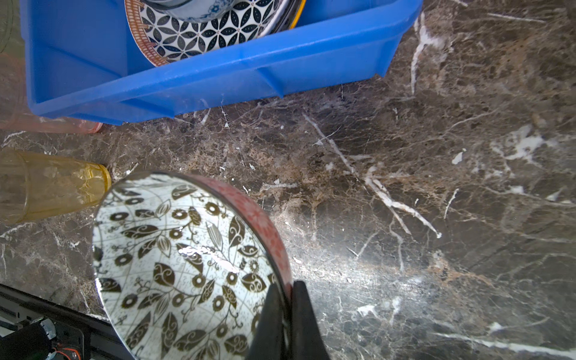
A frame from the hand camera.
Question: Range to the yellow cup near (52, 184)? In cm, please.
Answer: around 25 centimetres

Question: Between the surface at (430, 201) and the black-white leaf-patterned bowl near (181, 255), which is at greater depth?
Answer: the surface at (430, 201)

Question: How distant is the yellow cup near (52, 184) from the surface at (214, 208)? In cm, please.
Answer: around 28 centimetres

